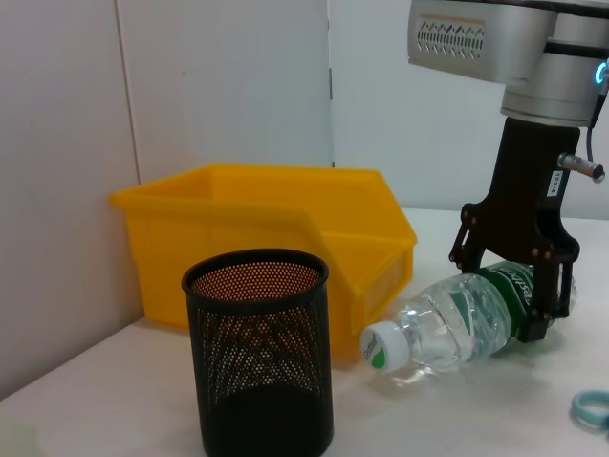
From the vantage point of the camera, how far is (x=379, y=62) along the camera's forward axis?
80.9 cm

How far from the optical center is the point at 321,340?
1.061 feet

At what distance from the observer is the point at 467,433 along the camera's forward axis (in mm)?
343

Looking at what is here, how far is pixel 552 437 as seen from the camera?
336 mm

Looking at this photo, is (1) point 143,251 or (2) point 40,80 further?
(1) point 143,251

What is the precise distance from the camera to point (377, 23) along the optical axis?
797 mm

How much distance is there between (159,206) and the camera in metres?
0.454

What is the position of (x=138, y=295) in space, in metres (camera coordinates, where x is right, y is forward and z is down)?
(-0.151, 0.530, 0.061)

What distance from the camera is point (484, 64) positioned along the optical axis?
0.328m

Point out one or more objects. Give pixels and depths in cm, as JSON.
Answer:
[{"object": "bottle", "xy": [448, 325], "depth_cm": 38.1}, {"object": "pen holder", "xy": [259, 362], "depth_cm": 30.6}, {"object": "wall", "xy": [220, 85], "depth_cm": 61.6}]

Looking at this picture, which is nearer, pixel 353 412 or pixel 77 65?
pixel 353 412

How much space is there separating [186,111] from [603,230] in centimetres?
48.8

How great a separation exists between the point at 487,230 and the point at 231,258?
0.182m

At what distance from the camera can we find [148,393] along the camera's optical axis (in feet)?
1.332

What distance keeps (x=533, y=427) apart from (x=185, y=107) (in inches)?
16.15

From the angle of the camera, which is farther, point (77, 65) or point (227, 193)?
point (227, 193)

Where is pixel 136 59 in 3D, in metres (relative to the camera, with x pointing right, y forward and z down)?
(-0.146, 0.508, -0.147)

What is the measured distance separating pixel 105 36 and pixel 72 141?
0.306ft
